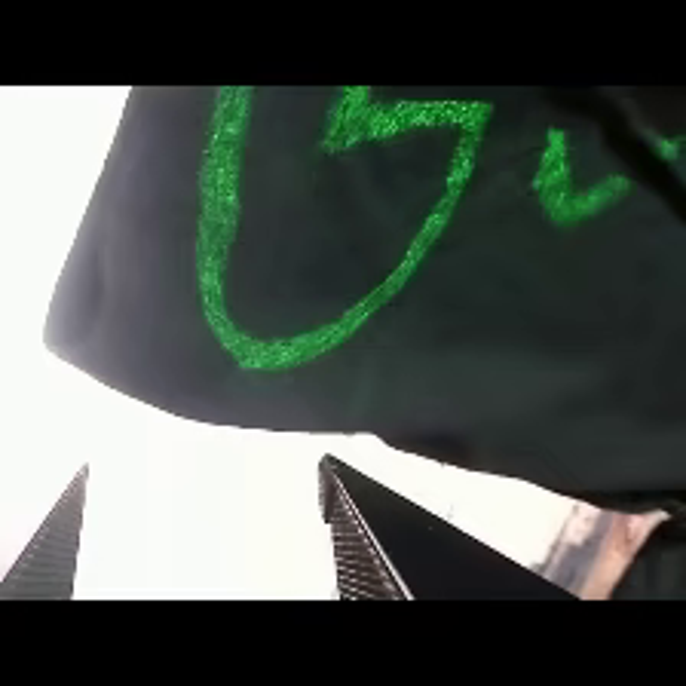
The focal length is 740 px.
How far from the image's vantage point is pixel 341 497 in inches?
5.74

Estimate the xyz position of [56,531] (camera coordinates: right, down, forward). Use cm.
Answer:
(-4.8, 3.2, 13.5)

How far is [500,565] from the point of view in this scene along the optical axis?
11.2 centimetres

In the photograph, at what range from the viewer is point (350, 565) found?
0.470 feet

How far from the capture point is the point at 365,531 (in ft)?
0.43

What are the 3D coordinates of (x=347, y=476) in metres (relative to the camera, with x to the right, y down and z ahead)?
(0.006, 0.025, 0.150)

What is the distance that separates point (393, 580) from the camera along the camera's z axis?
120 mm

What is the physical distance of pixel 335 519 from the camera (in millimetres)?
153

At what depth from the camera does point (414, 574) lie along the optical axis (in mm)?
111

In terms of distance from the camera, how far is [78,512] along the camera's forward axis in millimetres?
148

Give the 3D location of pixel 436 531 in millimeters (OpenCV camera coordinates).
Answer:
(20, 30, 124)

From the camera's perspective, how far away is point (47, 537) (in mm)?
130
